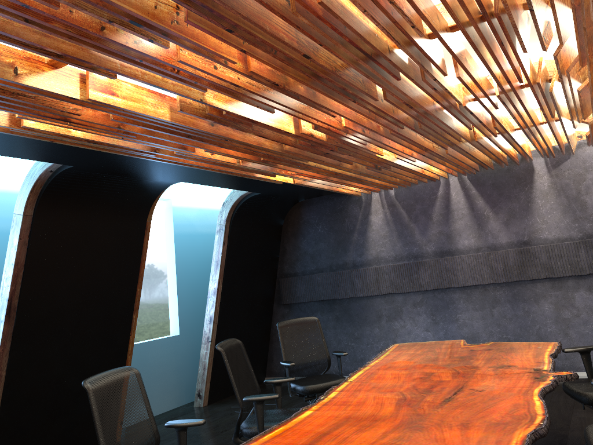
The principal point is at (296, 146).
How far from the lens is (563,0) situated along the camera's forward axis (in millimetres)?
2563

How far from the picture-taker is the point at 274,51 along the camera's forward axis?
2913mm

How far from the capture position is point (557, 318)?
22.7ft

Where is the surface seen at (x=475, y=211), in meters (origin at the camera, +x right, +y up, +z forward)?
(2.71, -0.99, 7.69)

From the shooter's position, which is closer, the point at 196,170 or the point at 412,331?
the point at 196,170

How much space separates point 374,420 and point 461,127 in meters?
3.30

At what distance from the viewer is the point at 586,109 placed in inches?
175

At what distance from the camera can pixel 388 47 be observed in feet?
10.4

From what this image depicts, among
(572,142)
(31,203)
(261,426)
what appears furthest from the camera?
(572,142)

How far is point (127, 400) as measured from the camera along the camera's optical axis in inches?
135

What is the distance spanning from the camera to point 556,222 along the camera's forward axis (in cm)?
711

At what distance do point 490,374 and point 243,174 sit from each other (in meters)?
3.25

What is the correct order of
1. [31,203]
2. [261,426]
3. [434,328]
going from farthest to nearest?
[434,328] > [31,203] > [261,426]

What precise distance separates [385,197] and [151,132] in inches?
206

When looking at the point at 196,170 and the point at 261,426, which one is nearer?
the point at 261,426

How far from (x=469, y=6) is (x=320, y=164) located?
3.28 m

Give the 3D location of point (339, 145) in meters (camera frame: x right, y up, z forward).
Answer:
(0.43, 0.01, 5.12)

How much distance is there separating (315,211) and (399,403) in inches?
230

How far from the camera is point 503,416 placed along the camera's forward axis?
2.77 meters

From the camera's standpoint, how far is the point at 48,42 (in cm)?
252

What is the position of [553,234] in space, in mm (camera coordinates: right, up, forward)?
(3592, -1232, 7104)

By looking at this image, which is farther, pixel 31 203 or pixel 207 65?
pixel 31 203

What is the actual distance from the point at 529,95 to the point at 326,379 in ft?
13.8
